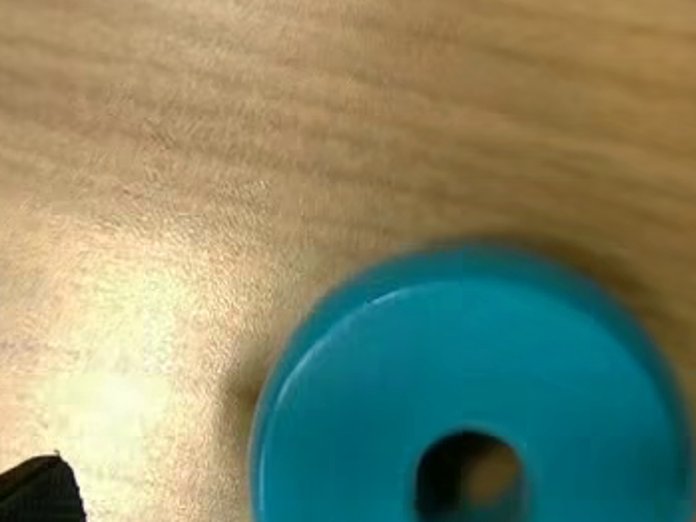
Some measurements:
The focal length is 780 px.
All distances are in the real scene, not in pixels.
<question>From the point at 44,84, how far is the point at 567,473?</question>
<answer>0.097 metres</answer>
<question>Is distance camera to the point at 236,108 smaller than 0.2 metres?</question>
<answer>yes</answer>
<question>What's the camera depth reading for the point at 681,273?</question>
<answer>0.111 metres</answer>
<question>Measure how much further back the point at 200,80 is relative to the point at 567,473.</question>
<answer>0.025 metres</answer>
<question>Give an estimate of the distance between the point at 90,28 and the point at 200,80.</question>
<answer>0.019 metres</answer>
